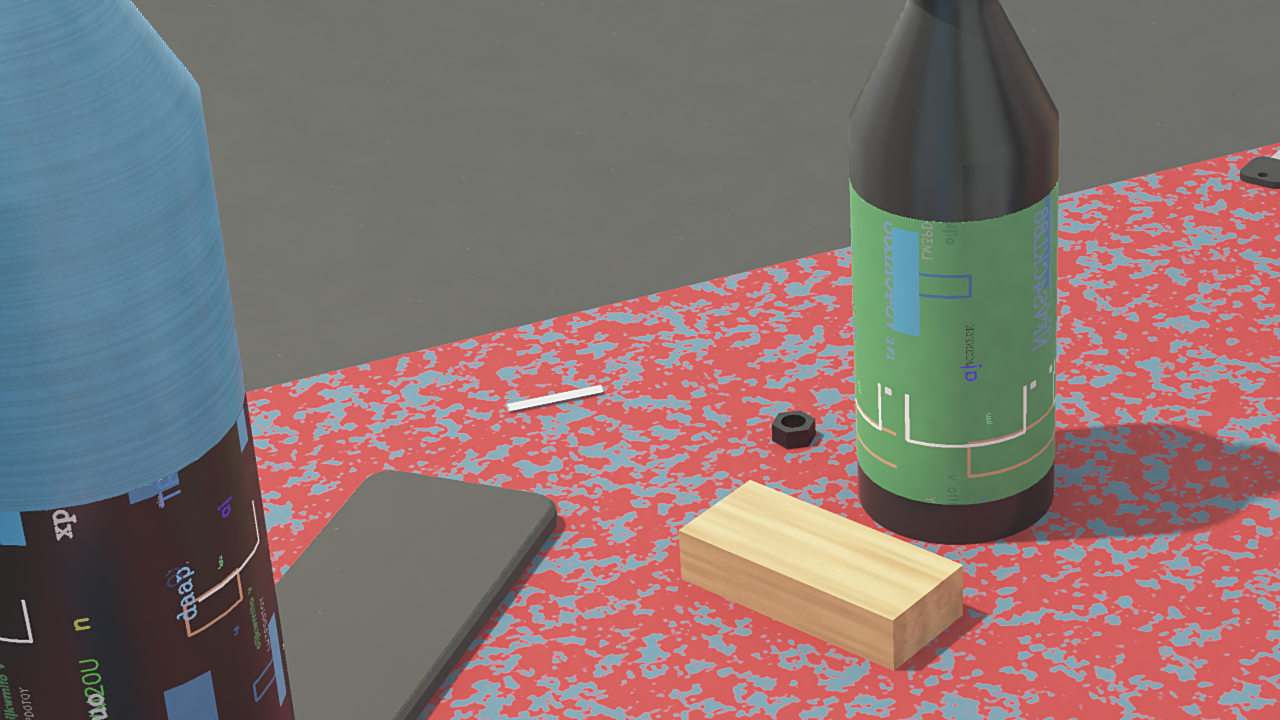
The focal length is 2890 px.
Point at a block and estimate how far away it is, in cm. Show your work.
Pixel: (822, 574)
Endpoints: (690, 522), (948, 625)
Span in the image = √((948 − 690)² + (625 − 522)²) = 278 px
Physical span ≈ 8.6 cm
Distance = focal length × physical span ÷ span in the image = 2890 × 8.6 ÷ 278 = 89.4 cm
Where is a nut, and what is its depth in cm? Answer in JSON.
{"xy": [793, 429], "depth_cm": 95.1}
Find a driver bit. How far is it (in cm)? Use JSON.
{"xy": [554, 399], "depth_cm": 98.6}
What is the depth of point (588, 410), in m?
0.98
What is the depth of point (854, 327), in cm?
89.3
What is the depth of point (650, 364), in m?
1.01
